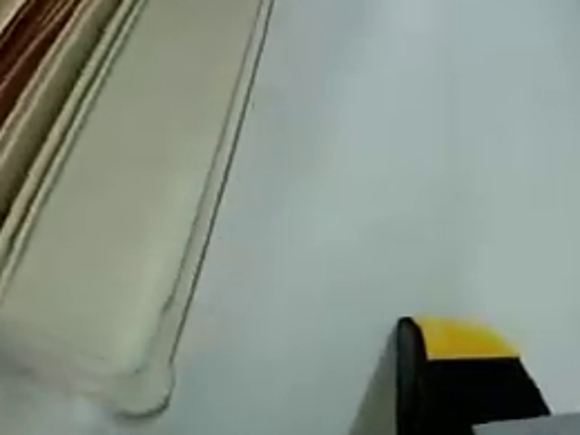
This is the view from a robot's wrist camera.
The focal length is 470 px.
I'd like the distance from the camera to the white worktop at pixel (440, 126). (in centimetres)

About 16.9 centimetres.

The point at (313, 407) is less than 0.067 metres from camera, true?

no

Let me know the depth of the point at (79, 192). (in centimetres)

Looks like 13.3 centimetres.

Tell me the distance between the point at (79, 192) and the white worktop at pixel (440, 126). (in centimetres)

Close to 12.8 centimetres.

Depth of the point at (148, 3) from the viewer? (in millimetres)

I'd say 169 millimetres.

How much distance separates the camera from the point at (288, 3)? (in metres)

Roughly 0.184 metres from the viewpoint.

